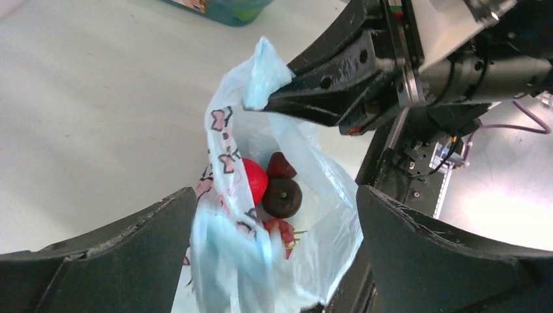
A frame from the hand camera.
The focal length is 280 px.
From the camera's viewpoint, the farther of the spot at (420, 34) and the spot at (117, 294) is the spot at (420, 34).
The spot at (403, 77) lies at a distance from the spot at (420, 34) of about two centimetres.
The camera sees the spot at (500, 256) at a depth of six centimetres.
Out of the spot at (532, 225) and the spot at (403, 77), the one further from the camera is the spot at (532, 225).
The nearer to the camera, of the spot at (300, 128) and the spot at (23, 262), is the spot at (23, 262).
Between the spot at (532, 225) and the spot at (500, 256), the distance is sixty-four centimetres.
